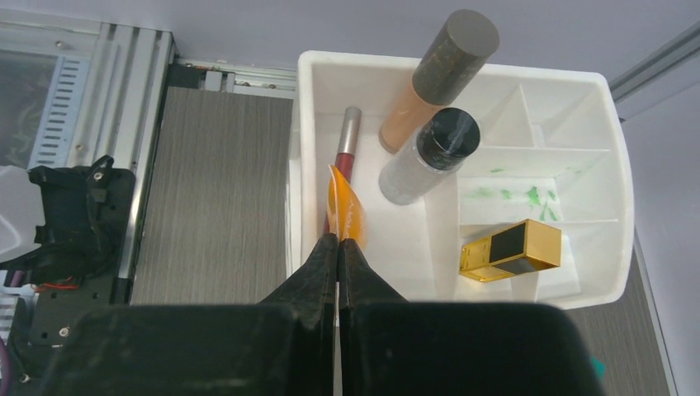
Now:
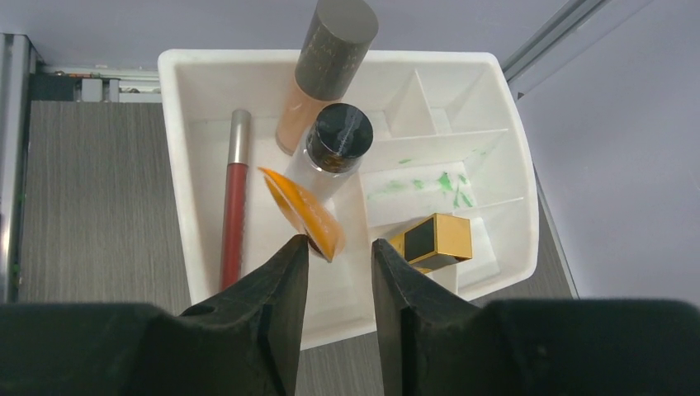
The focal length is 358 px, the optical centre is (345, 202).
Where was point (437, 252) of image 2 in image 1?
[525, 254]
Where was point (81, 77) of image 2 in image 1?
[205, 70]
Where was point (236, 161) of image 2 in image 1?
[345, 151]
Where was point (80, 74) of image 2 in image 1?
[204, 67]
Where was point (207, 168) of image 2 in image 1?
[318, 155]
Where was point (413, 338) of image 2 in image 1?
on the gripper
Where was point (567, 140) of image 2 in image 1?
[672, 173]
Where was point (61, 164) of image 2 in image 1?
[183, 141]
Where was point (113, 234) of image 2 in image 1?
[216, 206]
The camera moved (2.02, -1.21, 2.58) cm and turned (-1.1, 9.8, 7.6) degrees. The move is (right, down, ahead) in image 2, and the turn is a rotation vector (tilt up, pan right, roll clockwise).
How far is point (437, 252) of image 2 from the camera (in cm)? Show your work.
Same point in image 1: (525, 254)
Lens distortion: small
Corrected for the turn = (525, 254) rotated by (1.1, -9.8, -7.6) degrees = (458, 225)
Shift in y = 225 - 252 = -27 px
Pixels from centre = 225 - 202 = 23 px
Depth = (focal length * move down - pixels from centre * move ahead) / shift = (358 * (-1.21) - 23 * 2.58) / (-27) = (-433.18 - 59.34) / (-27) = -492.52 / (-27) = 18.2 cm
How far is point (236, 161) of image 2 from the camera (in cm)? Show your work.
Same point in image 1: (345, 151)
Lens distortion: small
Corrected for the turn = (345, 151) rotated by (1.1, -9.8, -7.6) degrees = (276, 148)
Shift in x = 276 - 236 = 40 px
Pixels from centre = 276 - 345 = -69 px
Depth = (focal length * move right - pixels from centre * move ahead) / shift = (358 * 2.02 - (-69) * 2.58) / 40 = (723.16 - (-178.02)) / 40 = 901.18 / 40 = 22.5 cm
